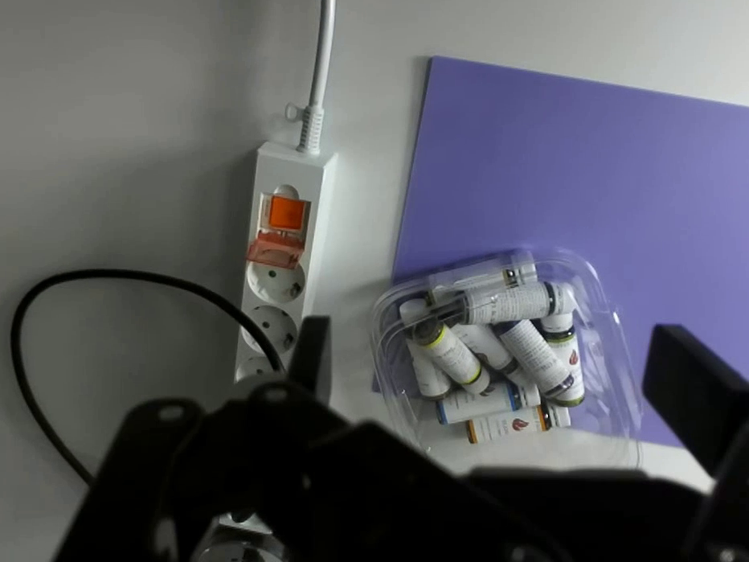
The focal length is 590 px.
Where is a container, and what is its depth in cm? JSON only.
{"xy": [595, 444], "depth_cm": 47.6}
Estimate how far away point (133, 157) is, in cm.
42.2
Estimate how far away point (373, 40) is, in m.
0.38
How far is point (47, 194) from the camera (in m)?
0.44
